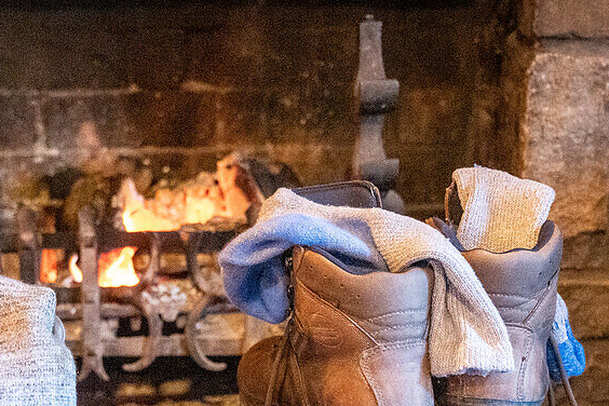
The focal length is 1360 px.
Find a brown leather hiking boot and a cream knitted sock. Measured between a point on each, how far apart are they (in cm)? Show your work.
Brown leather hiking boot: at (349, 366), depth ≈ 90.2 cm
Cream knitted sock: at (499, 210), depth ≈ 97.0 cm
Gap in the image plane ≈ 16.1 cm
Depth gap = 97.0 - 90.2 = 6.8 cm
Distance = √(gap in the image plane² + depth gap²) = √(16.1² + 6.8²) = 17.5 cm
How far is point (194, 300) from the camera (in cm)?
136.3
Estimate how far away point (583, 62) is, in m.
1.246
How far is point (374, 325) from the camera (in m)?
0.888
